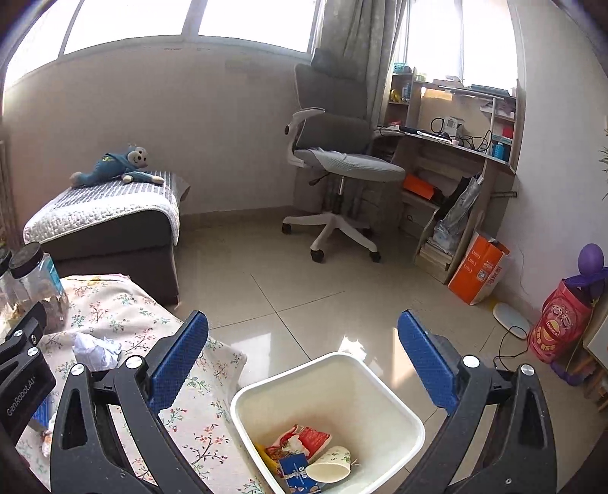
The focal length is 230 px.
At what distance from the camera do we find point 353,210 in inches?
61.08

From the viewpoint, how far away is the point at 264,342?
669 mm

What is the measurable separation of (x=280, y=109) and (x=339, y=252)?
87.5 centimetres

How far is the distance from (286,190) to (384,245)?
2.311ft

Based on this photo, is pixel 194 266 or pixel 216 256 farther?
pixel 216 256

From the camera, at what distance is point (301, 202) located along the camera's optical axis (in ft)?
4.858

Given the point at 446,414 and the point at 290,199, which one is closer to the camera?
the point at 446,414

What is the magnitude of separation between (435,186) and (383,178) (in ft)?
1.749

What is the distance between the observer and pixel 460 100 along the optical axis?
41.94 inches

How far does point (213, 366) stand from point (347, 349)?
1.484ft

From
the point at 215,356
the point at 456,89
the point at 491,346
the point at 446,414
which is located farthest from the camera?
the point at 456,89

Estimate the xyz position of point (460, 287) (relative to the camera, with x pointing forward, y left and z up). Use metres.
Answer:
(0.987, -0.793, -0.200)

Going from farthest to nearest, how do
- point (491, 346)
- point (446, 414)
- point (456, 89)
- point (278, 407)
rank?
point (456, 89), point (491, 346), point (446, 414), point (278, 407)

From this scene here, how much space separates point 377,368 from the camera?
624 mm

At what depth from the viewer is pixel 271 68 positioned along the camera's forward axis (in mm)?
1008

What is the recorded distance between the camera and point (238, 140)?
114.4 centimetres

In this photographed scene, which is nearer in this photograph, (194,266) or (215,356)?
(215,356)

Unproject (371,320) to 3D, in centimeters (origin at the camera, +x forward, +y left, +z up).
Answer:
(81.4, -24.9, -26.6)

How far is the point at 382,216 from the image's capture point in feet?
4.875

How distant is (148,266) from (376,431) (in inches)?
28.28

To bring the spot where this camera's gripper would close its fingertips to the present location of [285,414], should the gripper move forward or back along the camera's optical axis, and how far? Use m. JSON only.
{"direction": "forward", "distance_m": 0.194}

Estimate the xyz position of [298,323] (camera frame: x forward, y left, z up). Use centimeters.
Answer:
(75.9, 1.9, -25.3)

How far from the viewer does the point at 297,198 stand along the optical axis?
1.470 meters

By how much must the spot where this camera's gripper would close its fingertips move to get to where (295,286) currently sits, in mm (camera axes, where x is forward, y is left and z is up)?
(808, 36, -116)

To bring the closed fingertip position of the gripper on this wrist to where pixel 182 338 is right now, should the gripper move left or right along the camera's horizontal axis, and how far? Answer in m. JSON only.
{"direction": "left", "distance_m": 0.052}

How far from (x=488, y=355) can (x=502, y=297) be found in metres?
0.531

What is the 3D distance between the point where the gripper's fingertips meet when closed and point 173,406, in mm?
268
